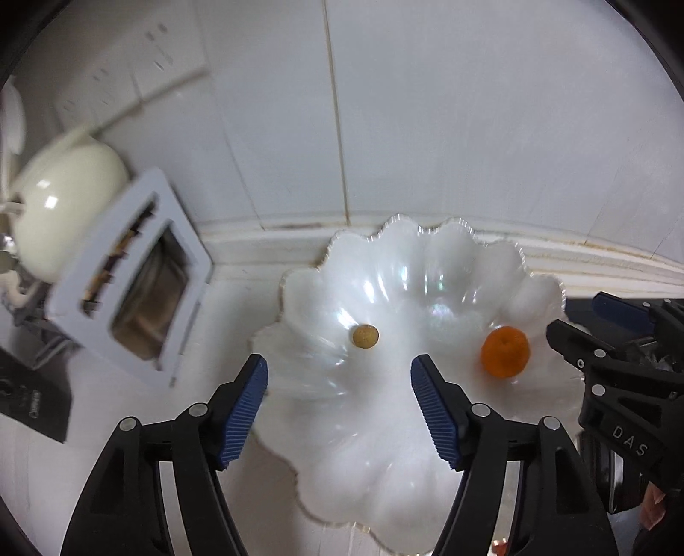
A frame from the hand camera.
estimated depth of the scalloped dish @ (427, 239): 25.2 cm.
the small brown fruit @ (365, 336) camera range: 23.0 cm.
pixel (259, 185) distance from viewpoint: 25.6 cm.
